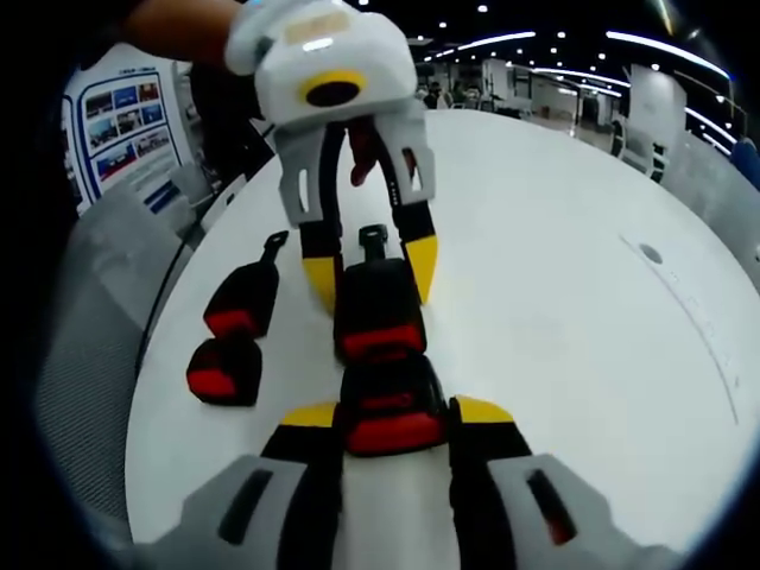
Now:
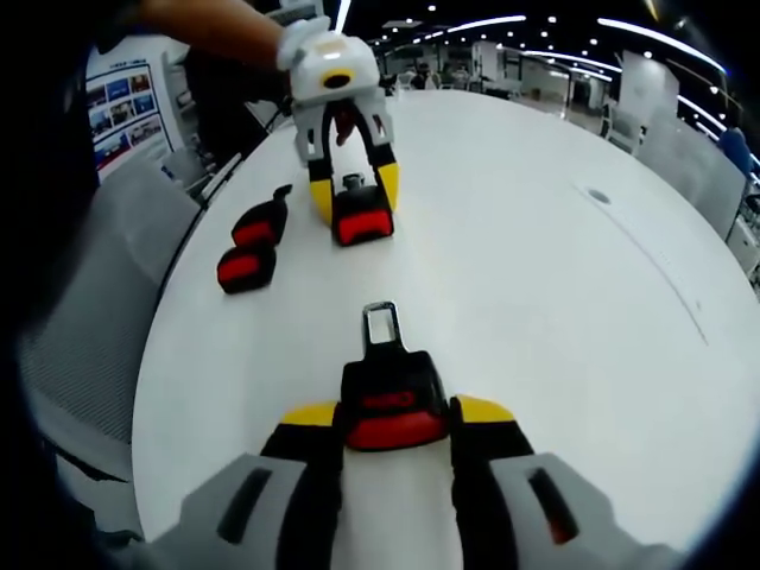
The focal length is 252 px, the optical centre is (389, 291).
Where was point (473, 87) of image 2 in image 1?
[484, 106]
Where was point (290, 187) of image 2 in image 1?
[285, 235]
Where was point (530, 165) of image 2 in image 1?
[575, 212]
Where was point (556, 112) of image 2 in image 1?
[565, 130]
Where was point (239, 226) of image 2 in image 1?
[212, 307]
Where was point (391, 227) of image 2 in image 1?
[422, 340]
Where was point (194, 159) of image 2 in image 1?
[200, 175]
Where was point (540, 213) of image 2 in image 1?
[601, 292]
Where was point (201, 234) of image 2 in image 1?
[183, 288]
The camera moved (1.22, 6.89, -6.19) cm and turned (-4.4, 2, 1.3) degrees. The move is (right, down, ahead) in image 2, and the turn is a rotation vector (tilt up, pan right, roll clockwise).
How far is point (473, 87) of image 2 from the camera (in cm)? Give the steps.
Same point in image 1: (484, 106)
Lens distortion: too large to triangulate
Depth by eye ≈ 372.2 cm
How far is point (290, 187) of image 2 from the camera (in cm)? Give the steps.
Same point in image 1: (285, 235)
Lens distortion: too large to triangulate
Depth by eye ≈ 32.1 cm
